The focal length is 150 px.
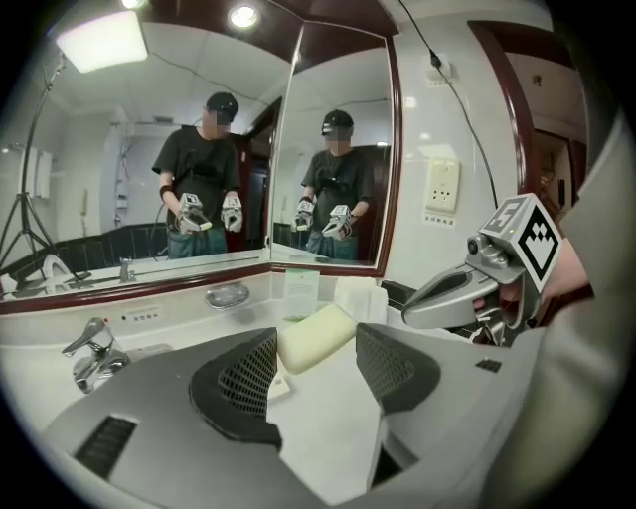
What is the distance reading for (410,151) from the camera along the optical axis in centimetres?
37.0

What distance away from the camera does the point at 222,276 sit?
0.350 meters

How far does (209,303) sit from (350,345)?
13.60 inches

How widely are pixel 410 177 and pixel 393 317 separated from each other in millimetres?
449

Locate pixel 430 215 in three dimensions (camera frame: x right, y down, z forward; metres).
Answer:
(0.336, -0.110, 0.365)

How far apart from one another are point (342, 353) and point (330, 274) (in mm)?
232

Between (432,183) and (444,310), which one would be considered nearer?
(444,310)

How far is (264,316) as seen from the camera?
0.396 metres

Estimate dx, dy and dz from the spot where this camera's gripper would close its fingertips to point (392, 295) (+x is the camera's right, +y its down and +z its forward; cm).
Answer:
(25.7, 9.5, 36.3)

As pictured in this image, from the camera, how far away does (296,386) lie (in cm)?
21.7

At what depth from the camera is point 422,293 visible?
0.517ft

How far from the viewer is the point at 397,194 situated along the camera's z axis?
42.8 centimetres

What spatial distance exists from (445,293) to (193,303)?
48.9cm

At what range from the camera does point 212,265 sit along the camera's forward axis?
2.221ft

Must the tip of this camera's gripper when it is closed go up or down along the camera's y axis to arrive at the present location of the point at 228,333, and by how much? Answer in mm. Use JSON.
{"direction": "down", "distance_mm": 146}

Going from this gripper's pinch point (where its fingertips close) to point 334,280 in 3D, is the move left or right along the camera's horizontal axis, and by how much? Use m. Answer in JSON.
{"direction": "right", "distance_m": 0.054}

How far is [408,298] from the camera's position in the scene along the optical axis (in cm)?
43.0

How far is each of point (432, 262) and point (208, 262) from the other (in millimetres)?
986

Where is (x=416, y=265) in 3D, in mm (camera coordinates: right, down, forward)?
(316, 41, 412)

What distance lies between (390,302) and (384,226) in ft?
0.879

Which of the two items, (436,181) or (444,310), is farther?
(436,181)

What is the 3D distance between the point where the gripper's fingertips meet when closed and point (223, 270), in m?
0.348

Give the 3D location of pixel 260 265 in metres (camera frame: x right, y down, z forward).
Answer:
(-0.161, 0.039, 0.428)

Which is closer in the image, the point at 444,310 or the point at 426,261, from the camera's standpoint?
the point at 444,310

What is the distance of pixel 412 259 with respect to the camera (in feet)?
1.379

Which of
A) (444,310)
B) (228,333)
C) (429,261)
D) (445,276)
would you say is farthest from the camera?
(429,261)

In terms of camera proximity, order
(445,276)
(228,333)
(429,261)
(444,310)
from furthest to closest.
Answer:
1. (429,261)
2. (228,333)
3. (445,276)
4. (444,310)
